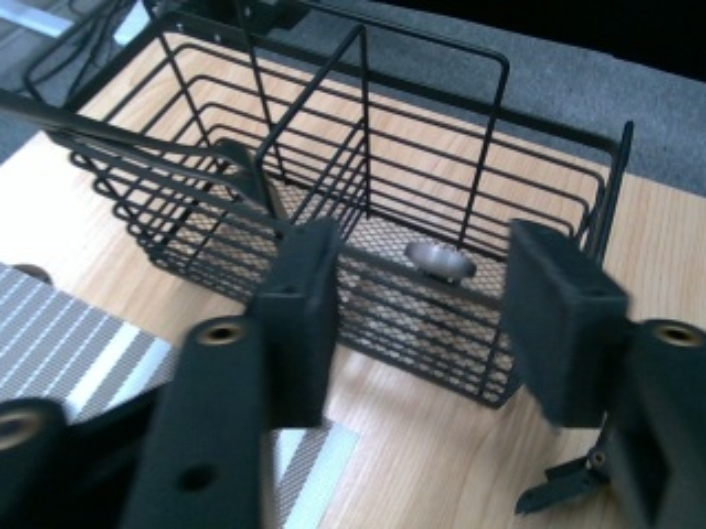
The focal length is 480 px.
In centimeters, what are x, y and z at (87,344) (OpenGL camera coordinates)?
(-14.8, -4.5, -28.0)

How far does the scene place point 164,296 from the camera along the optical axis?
0.29 m

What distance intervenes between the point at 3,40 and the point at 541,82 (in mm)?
1580

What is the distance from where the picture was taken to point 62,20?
147.2 centimetres

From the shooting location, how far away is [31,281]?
30.4cm

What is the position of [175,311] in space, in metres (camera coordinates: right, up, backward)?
(-0.102, -0.028, -0.287)

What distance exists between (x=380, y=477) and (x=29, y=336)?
8.36 inches

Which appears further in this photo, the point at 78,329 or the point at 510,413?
the point at 78,329

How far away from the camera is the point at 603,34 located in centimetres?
111.0

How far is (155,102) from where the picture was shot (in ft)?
1.25

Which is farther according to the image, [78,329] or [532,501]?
[78,329]

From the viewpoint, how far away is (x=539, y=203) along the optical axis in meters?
0.31

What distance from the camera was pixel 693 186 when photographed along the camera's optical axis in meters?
1.12

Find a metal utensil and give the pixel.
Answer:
(440, 263)

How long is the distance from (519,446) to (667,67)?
1237 millimetres

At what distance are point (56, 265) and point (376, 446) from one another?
0.737ft

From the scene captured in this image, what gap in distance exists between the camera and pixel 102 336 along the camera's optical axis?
0.926 feet

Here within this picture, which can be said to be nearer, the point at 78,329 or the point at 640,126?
the point at 78,329
